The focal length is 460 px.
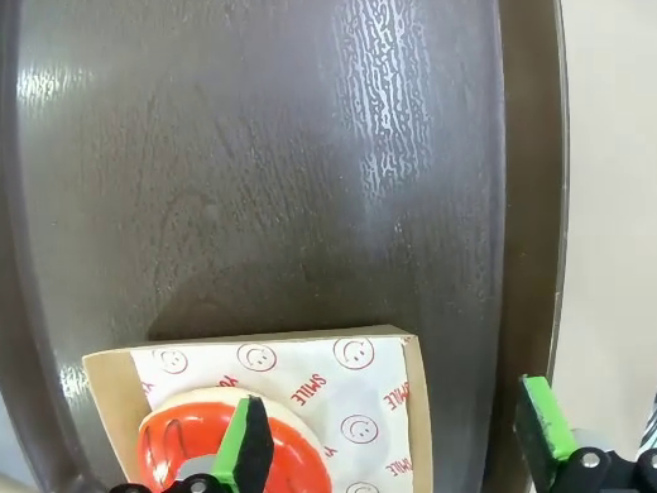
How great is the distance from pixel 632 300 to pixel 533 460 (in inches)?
16.24

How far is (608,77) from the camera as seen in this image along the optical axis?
0.367m

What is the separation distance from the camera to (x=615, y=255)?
40.8cm

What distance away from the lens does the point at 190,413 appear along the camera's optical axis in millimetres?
177

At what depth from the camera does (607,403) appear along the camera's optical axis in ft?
1.471

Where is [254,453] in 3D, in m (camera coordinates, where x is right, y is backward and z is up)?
(-0.021, -0.117, -0.057)

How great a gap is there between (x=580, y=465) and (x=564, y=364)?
413 mm

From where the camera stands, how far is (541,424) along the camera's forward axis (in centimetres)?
10.7

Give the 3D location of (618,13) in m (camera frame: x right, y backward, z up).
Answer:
(0.284, -0.349, 0.236)

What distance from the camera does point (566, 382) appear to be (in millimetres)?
444

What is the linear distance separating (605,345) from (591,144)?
0.220 meters

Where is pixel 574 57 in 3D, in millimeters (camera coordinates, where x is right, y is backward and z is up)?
(230, -366, 182)

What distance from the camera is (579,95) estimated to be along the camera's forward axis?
0.374 meters

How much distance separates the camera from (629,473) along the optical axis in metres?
0.082

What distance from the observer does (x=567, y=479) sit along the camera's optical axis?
81 mm
